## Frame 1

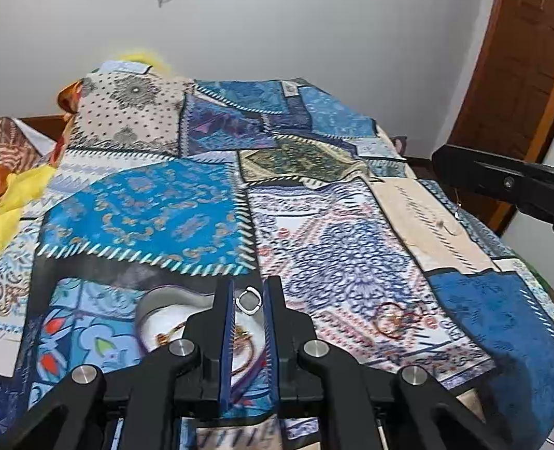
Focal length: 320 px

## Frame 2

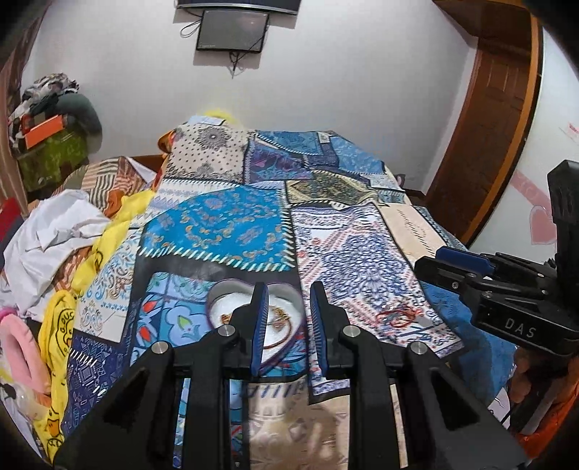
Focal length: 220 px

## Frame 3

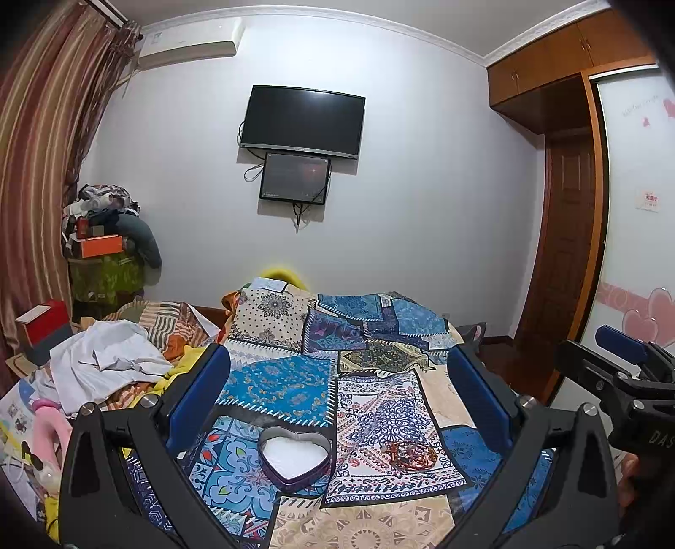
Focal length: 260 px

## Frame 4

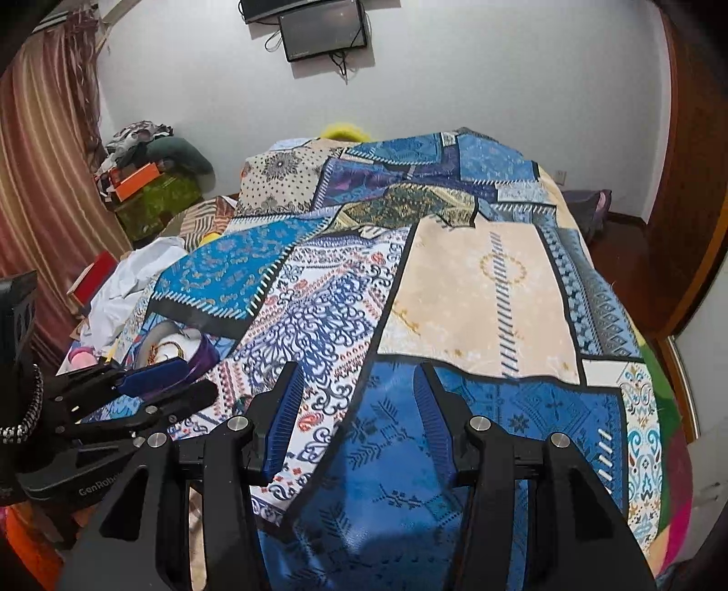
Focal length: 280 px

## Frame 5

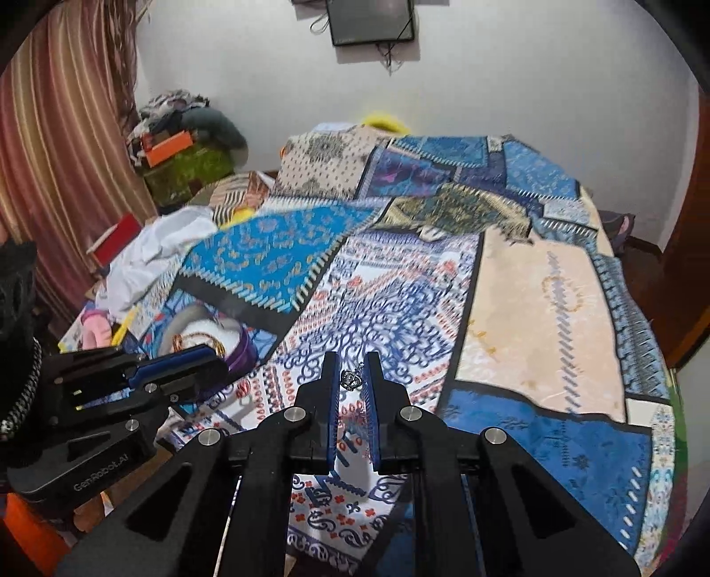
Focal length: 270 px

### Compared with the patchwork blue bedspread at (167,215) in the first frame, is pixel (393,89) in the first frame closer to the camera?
No

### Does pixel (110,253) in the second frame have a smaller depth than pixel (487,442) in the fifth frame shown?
No

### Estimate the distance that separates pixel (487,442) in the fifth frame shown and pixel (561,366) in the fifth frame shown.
17.1 cm

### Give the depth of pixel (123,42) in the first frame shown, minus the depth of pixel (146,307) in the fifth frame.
78.6 cm

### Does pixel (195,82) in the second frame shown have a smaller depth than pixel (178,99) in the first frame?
No

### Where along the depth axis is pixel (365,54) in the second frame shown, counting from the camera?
113.8 cm

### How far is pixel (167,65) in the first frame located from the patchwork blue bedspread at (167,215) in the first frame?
127.9 cm

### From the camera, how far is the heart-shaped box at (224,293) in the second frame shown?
22.7 cm

